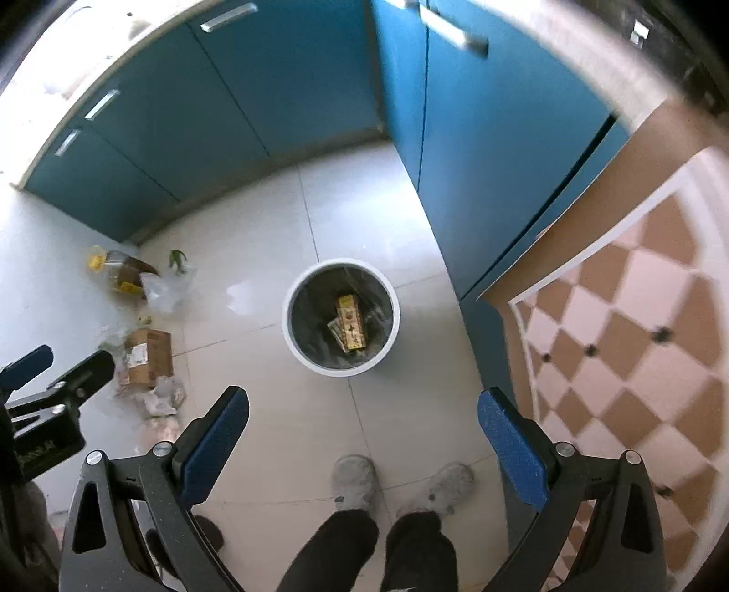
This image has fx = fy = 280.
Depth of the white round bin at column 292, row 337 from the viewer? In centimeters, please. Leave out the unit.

58.2

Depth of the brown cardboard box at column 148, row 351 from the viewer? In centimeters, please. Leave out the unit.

76.8

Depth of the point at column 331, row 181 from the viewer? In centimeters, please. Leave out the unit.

92.5

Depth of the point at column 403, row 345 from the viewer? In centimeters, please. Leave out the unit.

79.0

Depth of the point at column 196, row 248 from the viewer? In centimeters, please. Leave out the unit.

96.7

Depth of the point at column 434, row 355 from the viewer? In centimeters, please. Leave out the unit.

77.2

